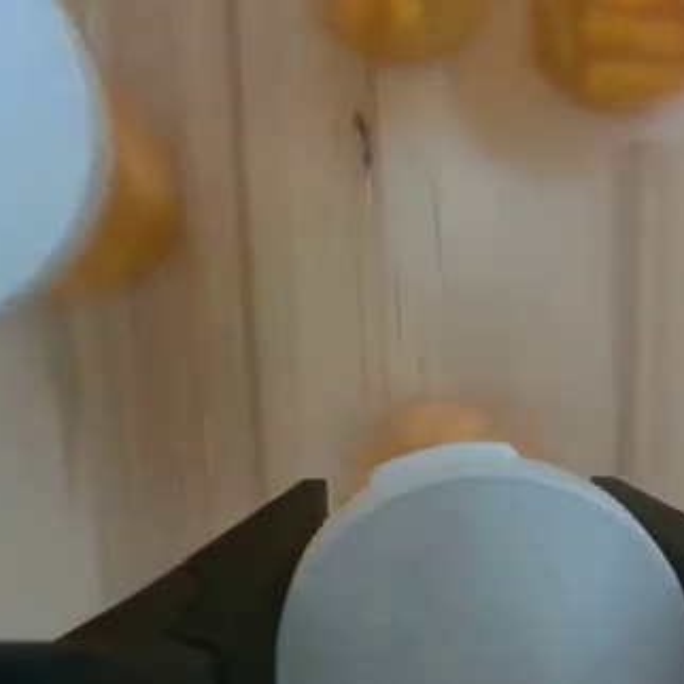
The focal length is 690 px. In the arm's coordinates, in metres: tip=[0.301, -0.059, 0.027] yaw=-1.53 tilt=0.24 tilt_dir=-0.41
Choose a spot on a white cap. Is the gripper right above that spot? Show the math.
White cap: pixel (487, 629)
Where the gripper would land: (458, 502)
Offset right in the picture ~ -0.004 m
Offset up in the picture ~ -0.003 m
Picture right, in the arm's axes = (cos(yaw), sin(yaw)) = (cos(-1.53), sin(-1.53)) = (0.041, -0.999)
Picture up, in the arm's axes = (-sin(yaw), cos(yaw)) = (0.999, 0.041)
Move = offset right * picture right + offset up * picture up = -0.004 * (0.041, -0.999) + (-0.003) * (0.999, 0.041) = (-0.003, 0.004) m
Goal = tip + move = (0.301, -0.059) + (-0.003, 0.004) = (0.298, -0.055) m
Length of the move = sqrt((-0.003)**2 + 0.004**2) = 0.005 m
Lined up (within 0.02 m)? 0.005 < 0.02, so yes
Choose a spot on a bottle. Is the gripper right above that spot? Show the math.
Bottle: pixel (629, 52)
Where the gripper would land: (458, 502)
Offset right in the picture ~ 0.035 m
Offset up in the picture ~ 0.077 m
Picture right, in the arm's axes = (cos(yaw), sin(yaw)) = (cos(-1.53), sin(-1.53)) = (0.041, -0.999)
Picture up, in the arm's axes = (-sin(yaw), cos(yaw)) = (0.999, 0.041)
Move = offset right * picture right + offset up * picture up = 0.035 * (0.041, -0.999) + 0.077 * (0.999, 0.041) = (0.078, -0.032) m
Goal = tip + move = (0.301, -0.059) + (0.078, -0.032) = (0.379, -0.091) m
Length of the move = sqrt(0.078**2 + (-0.032)**2) = 0.084 m
Lined up (within 0.02 m)? 0.084 >= 0.02, so no
